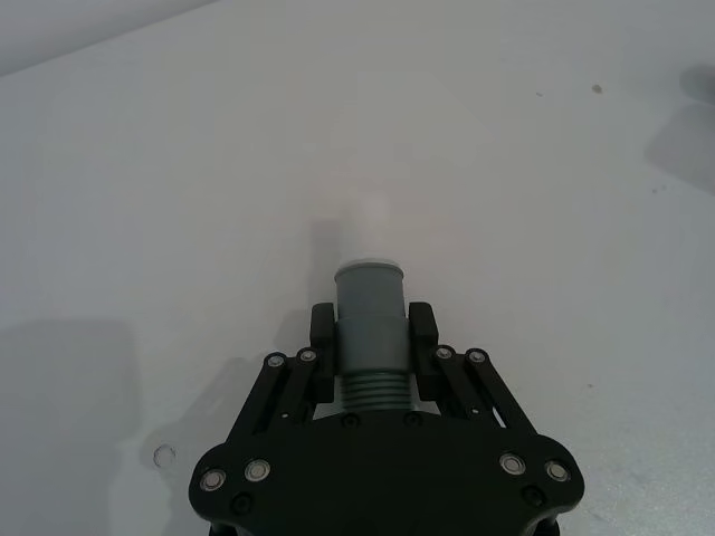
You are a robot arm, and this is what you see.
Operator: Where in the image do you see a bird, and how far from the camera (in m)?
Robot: No bird in view, so I can't say.
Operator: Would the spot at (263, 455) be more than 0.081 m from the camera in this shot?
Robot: yes
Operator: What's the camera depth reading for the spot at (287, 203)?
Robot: Close to 0.216 m.
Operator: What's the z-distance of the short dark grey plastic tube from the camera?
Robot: Looks like 0.160 m.
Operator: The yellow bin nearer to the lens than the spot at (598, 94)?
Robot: I can't see the yellow bin here.
